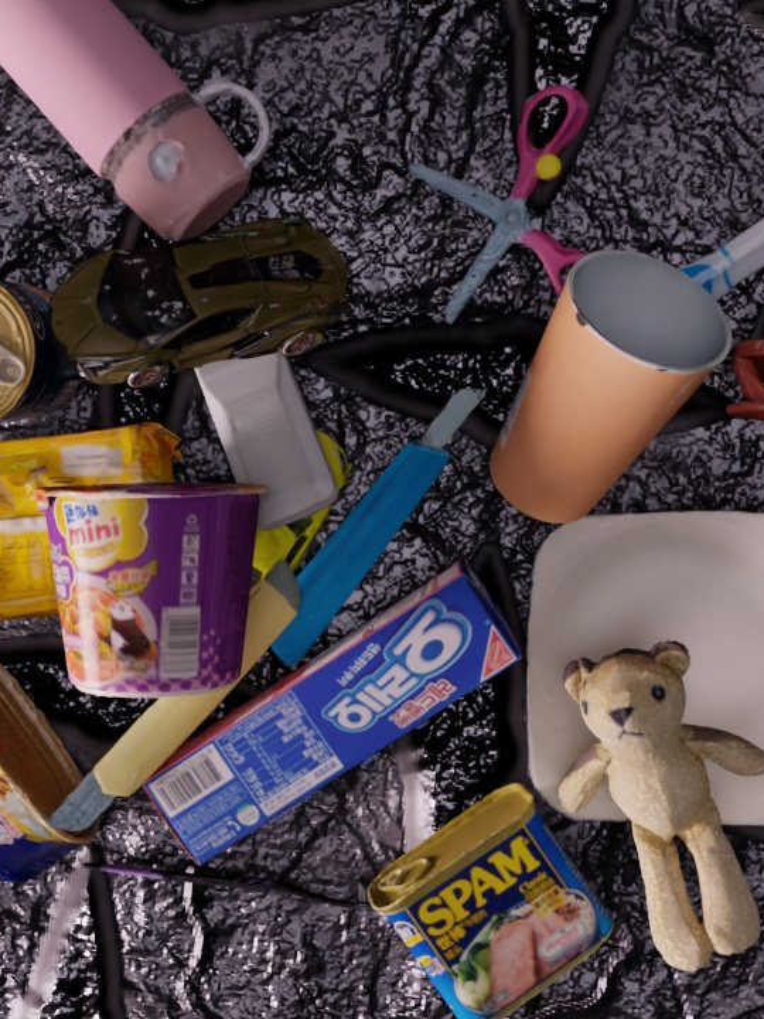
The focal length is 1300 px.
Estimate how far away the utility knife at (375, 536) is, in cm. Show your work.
Opposite edges: (469, 389), (273, 653)
Real size across the view ≈ 17.6 cm
Apparent size = √((469 − 273)² + (653 − 389)²) = 329 px
Distance from the camera = focal length × real size / apparent size = 1300 × 17.6 / 329 = 69.5 cm
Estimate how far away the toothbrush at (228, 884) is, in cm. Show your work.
Opposite edges: (90, 864), (364, 901)
Real size across the view ≈ 15.4 cm
Apparent size = √((364 − 90)² + (901 − 864)²) = 276 px
Distance from the camera = focal length × real size / apparent size = 1300 × 15.4 / 276 = 72.5 cm
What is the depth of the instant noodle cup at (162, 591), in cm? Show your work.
Opposite edges: (36, 494), (261, 493)
Real size across the view ≈ 10.9 cm
Apparent size = √((261 − 36)² + (494 − 493)²) = 225 px
Distance from the camera = focal length × real size / apparent size = 1300 × 10.9 / 225 = 63.0 cm
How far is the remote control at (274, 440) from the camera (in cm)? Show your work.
Opposite edges: (235, 359), (296, 521)
Real size across the view ≈ 9.1 cm
Apparent size = √((296 − 235)² + (521 − 359)²) = 173 px
Distance from the camera = focal length × real size / apparent size = 1300 × 9.1 / 173 = 68.4 cm
